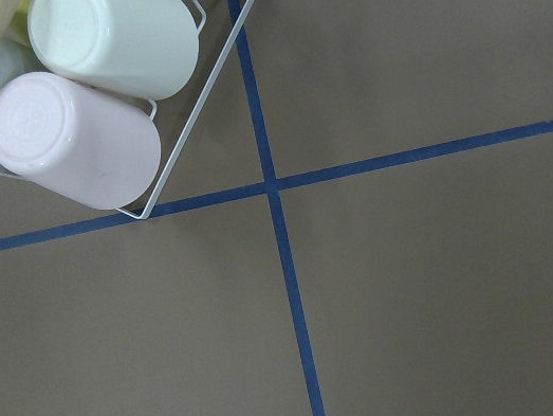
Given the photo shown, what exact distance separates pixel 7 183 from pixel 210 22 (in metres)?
0.23

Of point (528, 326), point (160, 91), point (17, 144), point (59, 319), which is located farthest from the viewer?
point (59, 319)

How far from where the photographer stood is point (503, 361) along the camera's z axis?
392 mm

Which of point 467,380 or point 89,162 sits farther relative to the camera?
point 467,380

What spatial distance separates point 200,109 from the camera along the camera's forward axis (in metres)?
0.42

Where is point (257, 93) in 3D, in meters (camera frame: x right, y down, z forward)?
(-0.016, -0.098, 0.422)

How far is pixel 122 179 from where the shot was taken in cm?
30.7

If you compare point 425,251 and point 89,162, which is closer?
point 89,162

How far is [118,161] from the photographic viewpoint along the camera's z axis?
29.8 cm

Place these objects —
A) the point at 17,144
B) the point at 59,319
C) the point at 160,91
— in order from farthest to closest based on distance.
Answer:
the point at 59,319, the point at 160,91, the point at 17,144

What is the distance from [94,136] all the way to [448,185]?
0.28 m

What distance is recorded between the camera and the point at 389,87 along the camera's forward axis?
16.23 inches

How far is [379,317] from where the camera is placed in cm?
40.3

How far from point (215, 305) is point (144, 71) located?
7.99 inches

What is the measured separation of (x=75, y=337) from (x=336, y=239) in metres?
0.24

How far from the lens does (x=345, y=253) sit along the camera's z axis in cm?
40.8

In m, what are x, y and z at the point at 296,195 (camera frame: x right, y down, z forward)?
(0.017, -0.011, 0.415)

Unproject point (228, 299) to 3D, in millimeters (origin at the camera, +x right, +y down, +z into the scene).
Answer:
(-40, 76, 415)

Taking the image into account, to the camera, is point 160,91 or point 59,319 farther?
point 59,319

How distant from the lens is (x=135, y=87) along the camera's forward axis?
0.31 m

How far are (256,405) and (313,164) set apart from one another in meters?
0.21

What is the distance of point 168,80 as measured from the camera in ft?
1.06

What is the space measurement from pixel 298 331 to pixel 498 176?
20.9 cm
